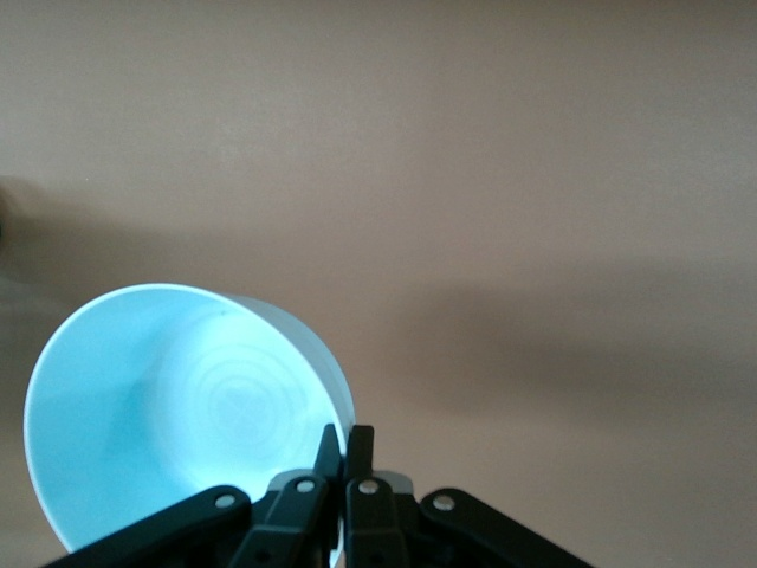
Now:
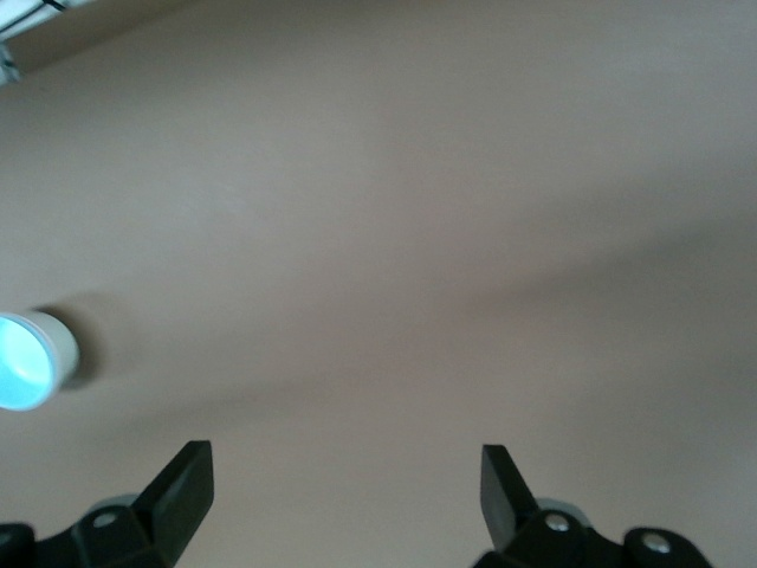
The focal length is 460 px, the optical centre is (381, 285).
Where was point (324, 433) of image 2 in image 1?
hidden
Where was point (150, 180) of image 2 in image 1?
[140, 85]
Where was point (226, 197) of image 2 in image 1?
[217, 137]
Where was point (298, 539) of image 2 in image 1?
hidden
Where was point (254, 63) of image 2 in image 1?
out of view
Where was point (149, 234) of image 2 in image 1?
[118, 145]
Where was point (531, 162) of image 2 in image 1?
[571, 233]
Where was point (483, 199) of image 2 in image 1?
[501, 252]
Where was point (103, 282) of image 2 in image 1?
[49, 177]
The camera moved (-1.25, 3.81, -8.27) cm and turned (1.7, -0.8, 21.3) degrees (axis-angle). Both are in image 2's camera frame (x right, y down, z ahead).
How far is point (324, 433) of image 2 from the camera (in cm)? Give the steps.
Same point in image 1: hidden, so can't triangulate
Depth by eye ≈ 59.1 cm
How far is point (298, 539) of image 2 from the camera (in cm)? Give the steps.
Same point in image 1: hidden, so can't triangulate
Depth by eye ≈ 63.3 cm
